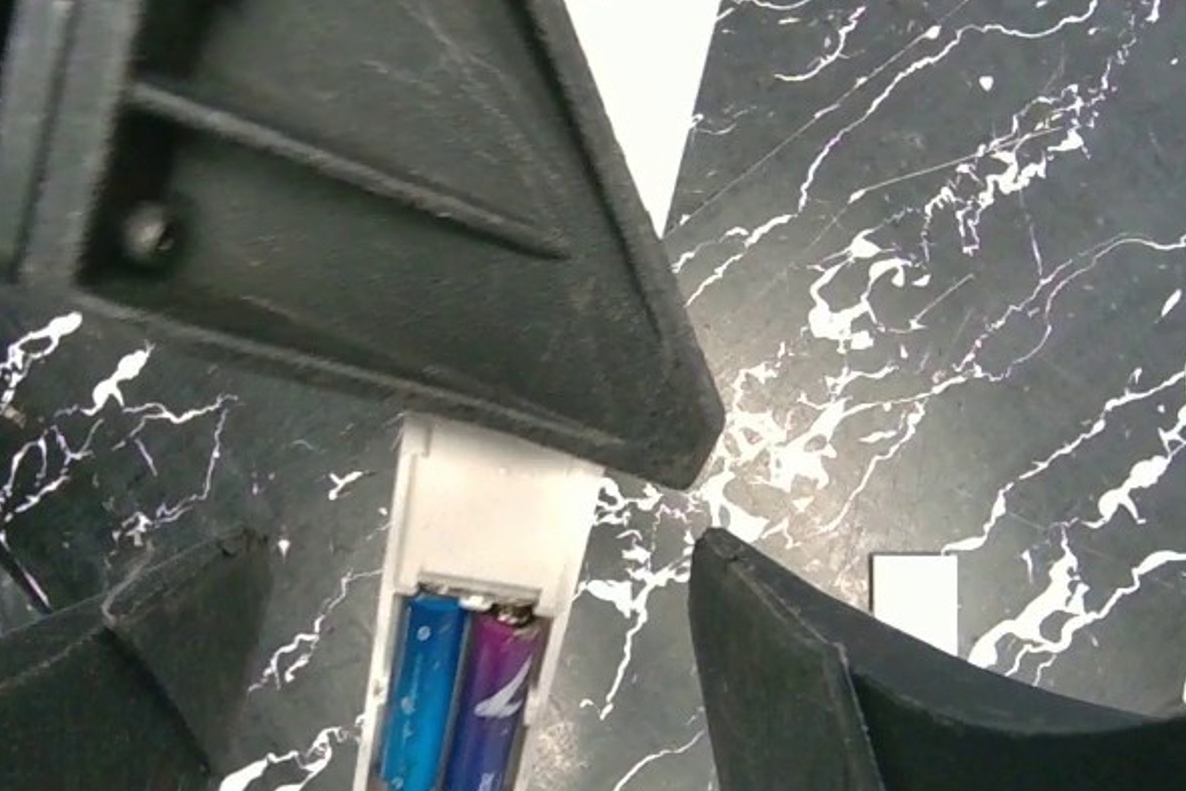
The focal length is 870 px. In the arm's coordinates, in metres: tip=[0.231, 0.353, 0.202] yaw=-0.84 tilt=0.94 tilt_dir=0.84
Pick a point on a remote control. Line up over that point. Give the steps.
Remote control: pixel (488, 506)
Going straight down, the gripper lands at: (471, 547)
Offset right in the image ≈ 0.007 m
Offset up in the image ≈ 0.008 m
Image right, in the arm's axes = (cos(yaw), sin(yaw)) = (cos(-0.84), sin(-0.84)) = (0.667, -0.745)
Image up, in the arm's axes = (-sin(yaw), cos(yaw)) = (0.745, 0.667)
Move = offset right × image right + offset up × image up = 0.007 × (0.667, -0.745) + 0.008 × (0.745, 0.667) = (0.011, 0.000) m
New position = tip + move = (0.231, 0.353) + (0.011, 0.000) = (0.242, 0.353) m
Distance to move = √(0.011² + 0.000²) = 0.011 m
Lined up already (within 0.02 m)? 0.011 < 0.02, so yes
